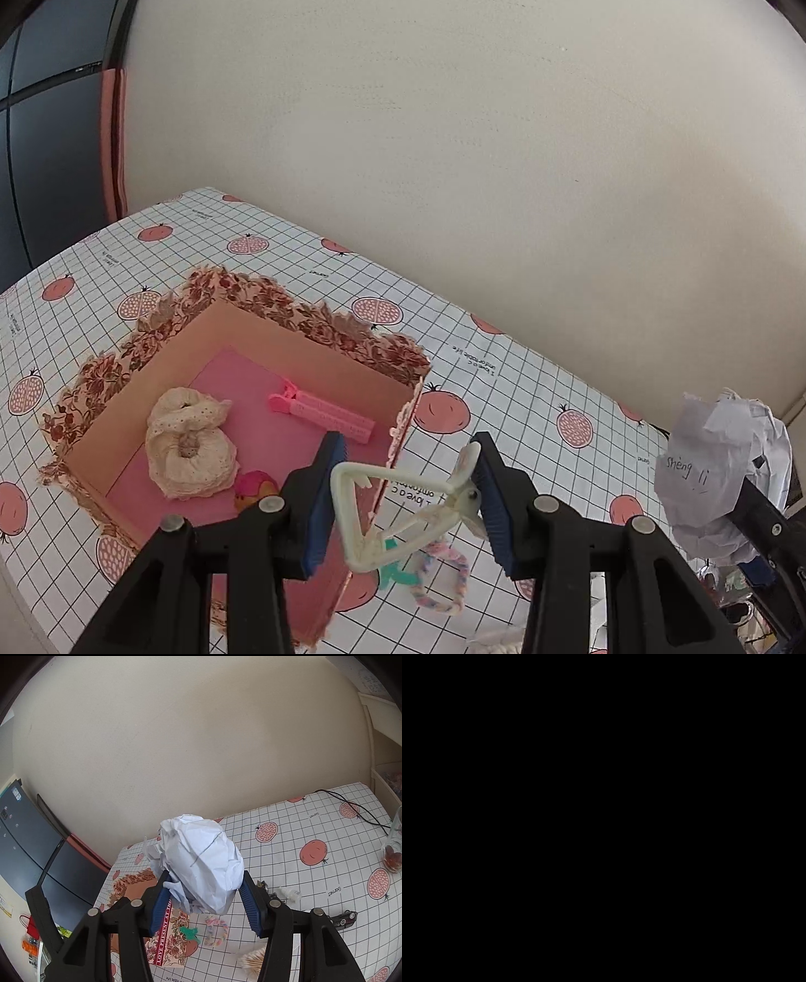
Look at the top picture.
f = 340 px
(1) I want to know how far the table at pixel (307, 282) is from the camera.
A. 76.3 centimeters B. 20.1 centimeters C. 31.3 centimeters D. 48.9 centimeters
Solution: D.
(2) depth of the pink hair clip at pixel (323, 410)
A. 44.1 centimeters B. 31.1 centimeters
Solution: B.
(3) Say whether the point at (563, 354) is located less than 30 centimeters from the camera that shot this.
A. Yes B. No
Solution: B.
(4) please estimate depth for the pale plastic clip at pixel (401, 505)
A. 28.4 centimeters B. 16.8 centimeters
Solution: A.
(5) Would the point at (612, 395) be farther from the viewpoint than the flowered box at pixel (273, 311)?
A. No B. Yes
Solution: B.
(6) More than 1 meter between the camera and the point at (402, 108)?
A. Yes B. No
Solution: B.
